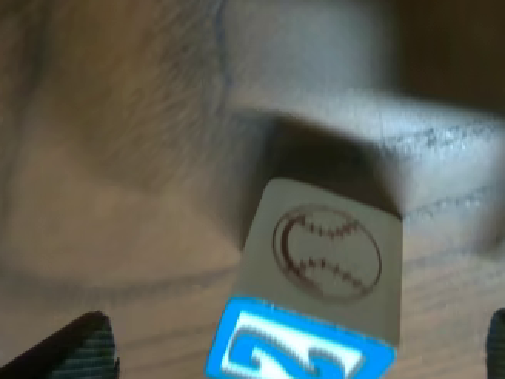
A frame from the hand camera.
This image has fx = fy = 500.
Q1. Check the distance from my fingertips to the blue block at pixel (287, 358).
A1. About 8 millimeters straight-line.

